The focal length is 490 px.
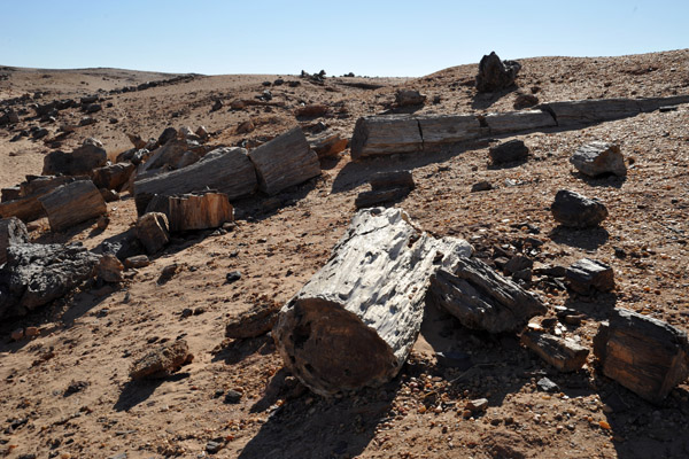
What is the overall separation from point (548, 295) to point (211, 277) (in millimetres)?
3955

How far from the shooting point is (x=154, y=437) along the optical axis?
363 cm

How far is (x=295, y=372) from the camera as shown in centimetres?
358

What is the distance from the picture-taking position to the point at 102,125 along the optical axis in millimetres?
18406

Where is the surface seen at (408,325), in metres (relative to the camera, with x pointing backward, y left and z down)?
(-3.71, -0.49, 0.73)

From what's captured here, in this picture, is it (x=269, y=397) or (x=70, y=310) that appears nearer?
(x=269, y=397)

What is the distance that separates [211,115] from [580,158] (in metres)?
12.7

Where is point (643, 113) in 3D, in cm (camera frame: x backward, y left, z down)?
(-917, -564, -220)

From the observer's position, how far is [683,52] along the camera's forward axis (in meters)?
12.6

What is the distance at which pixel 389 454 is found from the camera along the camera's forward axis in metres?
2.98

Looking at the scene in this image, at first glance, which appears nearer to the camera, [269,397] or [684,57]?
[269,397]

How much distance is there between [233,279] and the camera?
19.6ft

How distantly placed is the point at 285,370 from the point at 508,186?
14.1 ft

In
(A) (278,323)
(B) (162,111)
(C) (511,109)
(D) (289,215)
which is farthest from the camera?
(B) (162,111)

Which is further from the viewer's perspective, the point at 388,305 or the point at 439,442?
the point at 388,305

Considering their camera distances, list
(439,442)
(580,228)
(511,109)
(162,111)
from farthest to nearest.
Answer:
1. (162,111)
2. (511,109)
3. (580,228)
4. (439,442)

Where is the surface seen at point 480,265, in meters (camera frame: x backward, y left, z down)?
(-4.16, -1.16, 0.31)

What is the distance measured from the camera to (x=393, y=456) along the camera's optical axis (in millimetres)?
2965

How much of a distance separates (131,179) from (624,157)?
9350mm

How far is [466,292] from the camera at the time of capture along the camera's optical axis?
155 inches

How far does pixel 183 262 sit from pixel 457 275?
4077 millimetres

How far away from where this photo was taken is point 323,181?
9023 millimetres

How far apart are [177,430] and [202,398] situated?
370 millimetres
